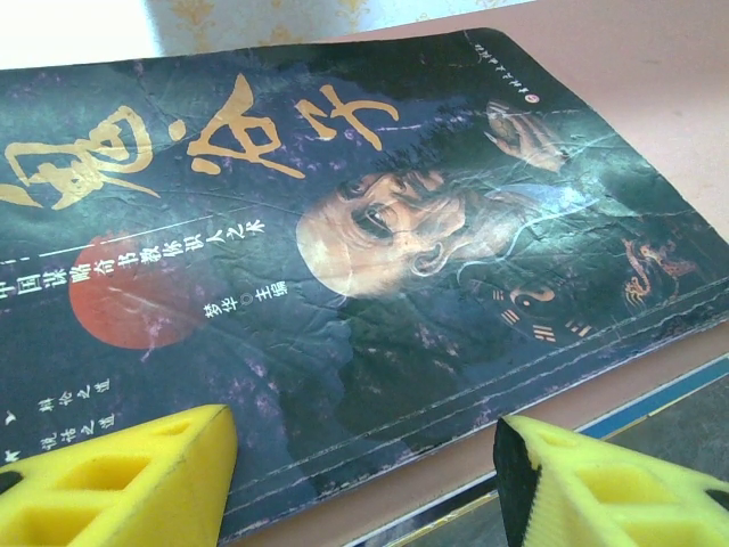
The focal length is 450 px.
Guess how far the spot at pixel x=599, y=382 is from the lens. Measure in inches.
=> Looks like 4.7 in.
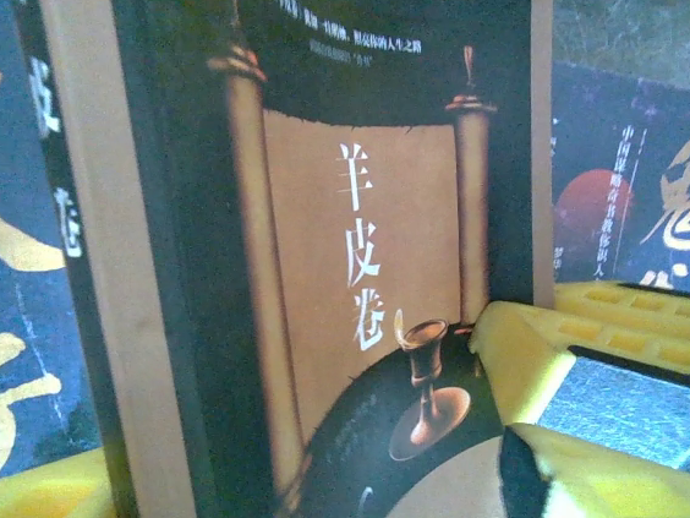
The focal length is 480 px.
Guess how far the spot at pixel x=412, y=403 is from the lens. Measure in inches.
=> Looks like 5.3 in.
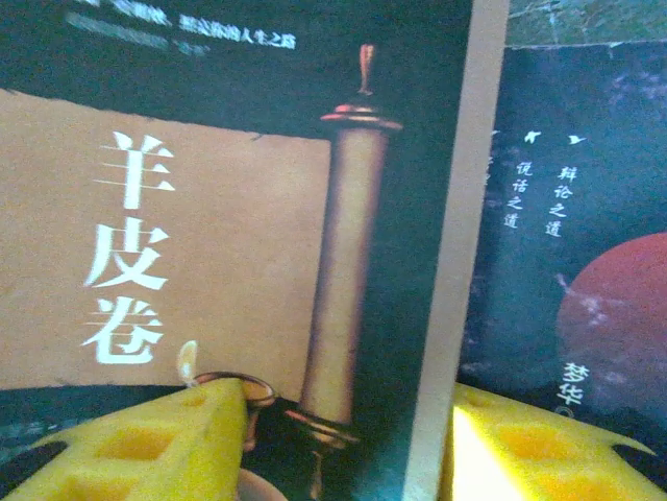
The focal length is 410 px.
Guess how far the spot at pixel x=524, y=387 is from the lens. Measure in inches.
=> Looks like 3.3 in.
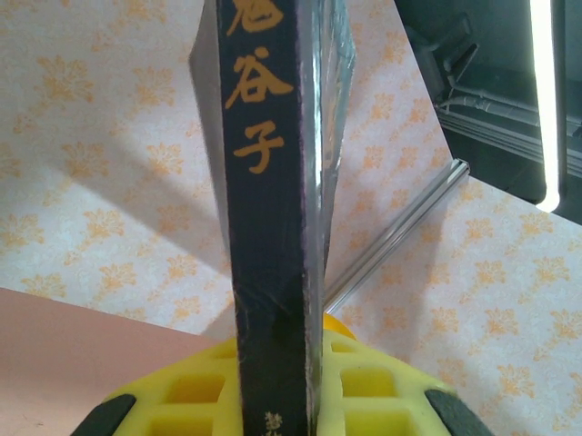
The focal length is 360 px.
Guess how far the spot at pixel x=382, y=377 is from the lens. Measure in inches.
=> Looks like 2.8 in.
